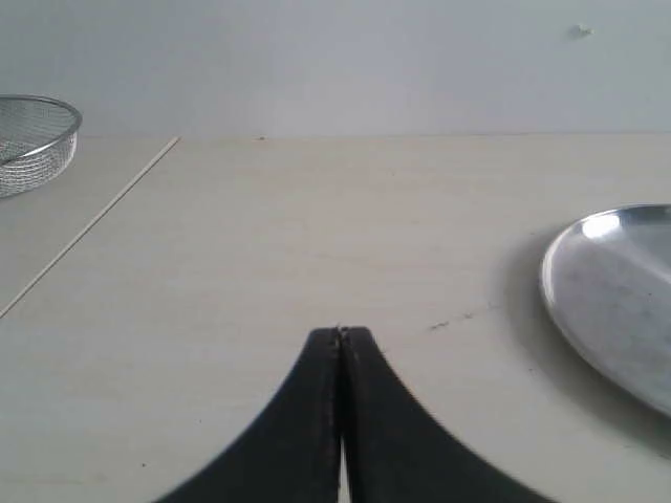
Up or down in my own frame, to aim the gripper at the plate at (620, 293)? Down.
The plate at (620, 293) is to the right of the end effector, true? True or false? true
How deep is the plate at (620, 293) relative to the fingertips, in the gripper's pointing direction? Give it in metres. Approx. 0.252 m.
